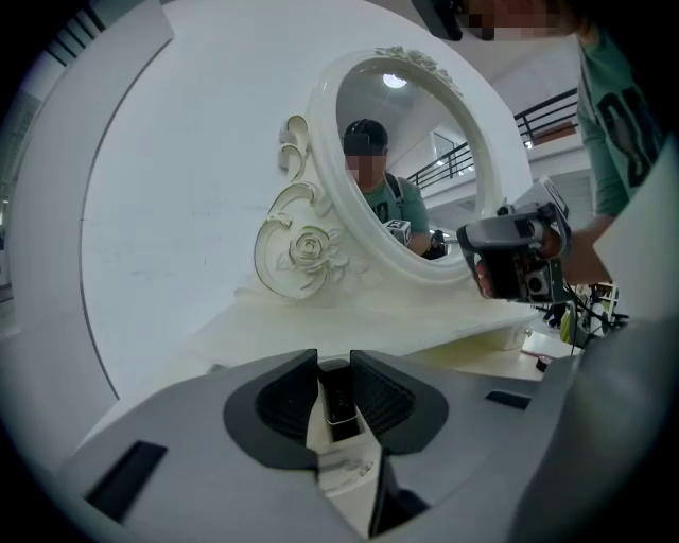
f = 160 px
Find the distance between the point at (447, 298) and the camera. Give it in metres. about 0.327 metres
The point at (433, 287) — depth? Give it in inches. about 12.1 inches
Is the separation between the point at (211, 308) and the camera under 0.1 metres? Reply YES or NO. NO
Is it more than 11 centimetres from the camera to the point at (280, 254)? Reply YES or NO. YES
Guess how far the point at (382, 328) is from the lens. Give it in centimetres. about 28.5 centimetres
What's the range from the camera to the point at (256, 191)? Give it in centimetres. about 21.7 centimetres
